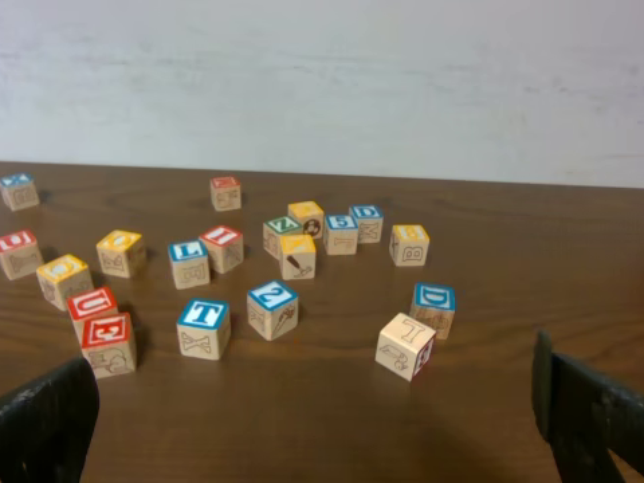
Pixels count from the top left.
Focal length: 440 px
If a sheet slid horizontally across the camera's lens and covered the blue-faced cube at pixel (x=203, y=322) before the ball block at pixel (x=409, y=236), which side did it come in from, left or right?

Left.

If a tool must reach the blue-faced cube at pixel (x=203, y=322) from the side facing the ball block at pixel (x=409, y=236), is that right or left, from the camera's view?

Right.

If the picture were mirrored top-to-bottom, would the ball block at pixel (x=409, y=236) then sit nearer the top edge than the blue-faced cube at pixel (x=203, y=322)?

No.

